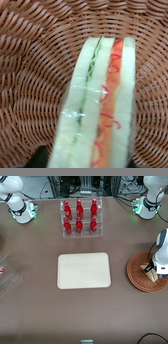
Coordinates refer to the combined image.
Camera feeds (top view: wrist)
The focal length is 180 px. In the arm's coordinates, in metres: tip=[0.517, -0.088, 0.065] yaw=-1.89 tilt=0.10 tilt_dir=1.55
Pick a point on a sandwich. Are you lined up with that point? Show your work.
Sandwich: pixel (97, 121)
Going straight down, the gripper lands at: (84, 153)
Gap right in the image: about 0.015 m
Gap up in the image: about 0.041 m
Image right, in the arm's axes = (cos(yaw), sin(yaw)) = (cos(-1.89), sin(-1.89)) = (-0.314, -0.949)
Image up, in the arm's axes = (-sin(yaw), cos(yaw)) = (0.949, -0.314)
Move = gap right * image right + gap up * image up = 0.015 * (-0.314, -0.949) + 0.041 * (0.949, -0.314) = (0.034, -0.027) m
Target = tip + move = (0.517, -0.088) + (0.034, -0.027) = (0.551, -0.115) m
Length of the move = sqrt(0.034^2 + (-0.027)^2) = 0.043 m
Lined up (within 0.02 m)? 0.043 >= 0.02, so no
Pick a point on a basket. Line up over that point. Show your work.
Basket: pixel (17, 73)
Going straight down, the gripper lands at: (84, 153)
Gap right in the image: about -0.085 m
Gap up in the image: about 0.068 m
Image right, in the arm's axes = (cos(yaw), sin(yaw)) = (cos(-1.89), sin(-1.89)) = (-0.314, -0.949)
Image up, in the arm's axes = (-sin(yaw), cos(yaw)) = (0.949, -0.314)
Move = gap right * image right + gap up * image up = -0.085 * (-0.314, -0.949) + 0.068 * (0.949, -0.314) = (0.091, 0.059) m
Target = tip + move = (0.517, -0.088) + (0.091, 0.059) = (0.608, -0.029) m
Length of the move = sqrt(0.091^2 + 0.059^2) = 0.108 m
Lined up already (within 0.02 m)? 0.108 >= 0.02, so no
